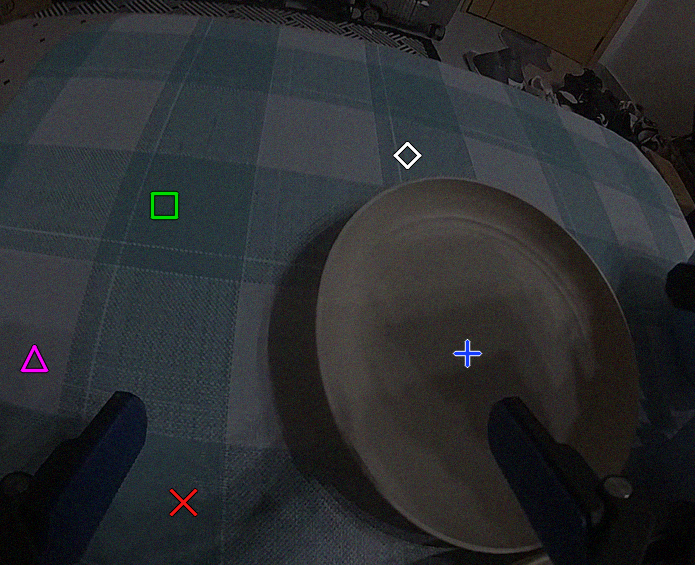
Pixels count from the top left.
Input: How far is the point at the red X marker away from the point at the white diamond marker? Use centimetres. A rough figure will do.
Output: approx. 28 centimetres
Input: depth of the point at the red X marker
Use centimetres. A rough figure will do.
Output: approx. 16 centimetres
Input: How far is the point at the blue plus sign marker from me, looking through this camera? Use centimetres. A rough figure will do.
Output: approx. 23 centimetres
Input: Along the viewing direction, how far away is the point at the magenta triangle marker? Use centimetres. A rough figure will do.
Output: approx. 16 centimetres
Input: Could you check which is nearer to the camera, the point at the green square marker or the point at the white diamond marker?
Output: the point at the green square marker
